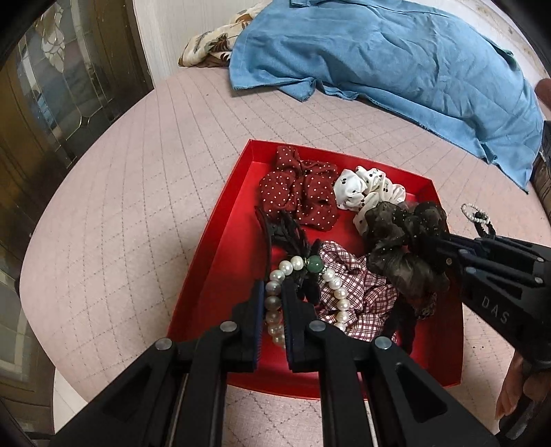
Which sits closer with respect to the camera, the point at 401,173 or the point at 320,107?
the point at 401,173

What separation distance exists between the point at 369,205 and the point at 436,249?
82 millimetres

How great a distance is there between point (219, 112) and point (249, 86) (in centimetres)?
8.9

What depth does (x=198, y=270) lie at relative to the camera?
0.514ft

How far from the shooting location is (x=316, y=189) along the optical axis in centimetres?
19.3

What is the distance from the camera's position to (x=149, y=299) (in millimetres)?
162

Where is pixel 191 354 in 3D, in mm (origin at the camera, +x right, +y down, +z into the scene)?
(-31, 47, 66)

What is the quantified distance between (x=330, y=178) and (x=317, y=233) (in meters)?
0.061

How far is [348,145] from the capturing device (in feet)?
0.938

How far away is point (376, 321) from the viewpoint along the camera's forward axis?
130 mm

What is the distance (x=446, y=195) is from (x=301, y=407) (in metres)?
0.332

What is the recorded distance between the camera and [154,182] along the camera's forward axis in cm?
24.4

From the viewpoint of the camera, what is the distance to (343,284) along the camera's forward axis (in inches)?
5.55

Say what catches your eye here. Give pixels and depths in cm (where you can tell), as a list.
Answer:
- glass-panelled door (62, 86)
- white scrunchie (365, 186): 19.7 cm
- plaid scrunchie (365, 296): 14.0 cm
- black hair clip (286, 234): 16.1 cm
- blue cloth (396, 58)
- dark red dotted scrunchie (300, 193): 19.9 cm

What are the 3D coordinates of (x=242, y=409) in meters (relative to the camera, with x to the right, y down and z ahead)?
(-0.023, 0.137, 0.117)

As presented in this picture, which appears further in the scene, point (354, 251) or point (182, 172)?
point (182, 172)

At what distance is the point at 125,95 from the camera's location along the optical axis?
61.6cm

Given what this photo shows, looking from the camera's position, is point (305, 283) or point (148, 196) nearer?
point (305, 283)
